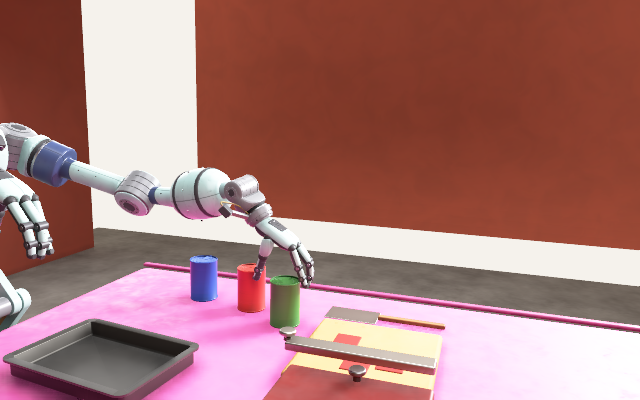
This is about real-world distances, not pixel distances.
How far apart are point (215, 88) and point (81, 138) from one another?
204.8cm

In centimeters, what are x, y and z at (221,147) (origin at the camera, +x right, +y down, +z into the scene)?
(-119.5, -63.7, 615.0)

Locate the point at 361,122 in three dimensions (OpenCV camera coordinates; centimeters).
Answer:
(45.7, -85.3, 557.8)

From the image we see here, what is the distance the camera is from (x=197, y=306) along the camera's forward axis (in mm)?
1214

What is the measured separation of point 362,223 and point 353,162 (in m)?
0.699

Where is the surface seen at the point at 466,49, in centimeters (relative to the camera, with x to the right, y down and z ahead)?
(148.3, -152.4, 513.5)

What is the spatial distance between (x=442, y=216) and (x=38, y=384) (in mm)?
4951

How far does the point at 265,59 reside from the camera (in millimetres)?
5806

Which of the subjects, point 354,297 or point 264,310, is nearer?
point 264,310

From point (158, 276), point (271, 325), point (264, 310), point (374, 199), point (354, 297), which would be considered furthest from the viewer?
point (374, 199)

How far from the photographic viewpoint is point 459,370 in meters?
0.938

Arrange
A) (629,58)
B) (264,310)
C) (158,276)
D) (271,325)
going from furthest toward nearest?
(629,58)
(158,276)
(264,310)
(271,325)

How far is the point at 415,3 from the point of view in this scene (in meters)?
5.216

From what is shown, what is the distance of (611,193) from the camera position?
493.4cm

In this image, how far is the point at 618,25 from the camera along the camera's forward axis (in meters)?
4.702

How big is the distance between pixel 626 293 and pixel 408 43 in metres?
3.106

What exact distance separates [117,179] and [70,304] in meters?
0.319

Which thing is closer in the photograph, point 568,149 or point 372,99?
point 568,149

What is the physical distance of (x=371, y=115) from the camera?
18.152ft

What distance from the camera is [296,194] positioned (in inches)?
234.06

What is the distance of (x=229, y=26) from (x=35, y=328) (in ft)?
17.516

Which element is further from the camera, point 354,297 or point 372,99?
point 372,99

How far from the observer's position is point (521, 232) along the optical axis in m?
5.244
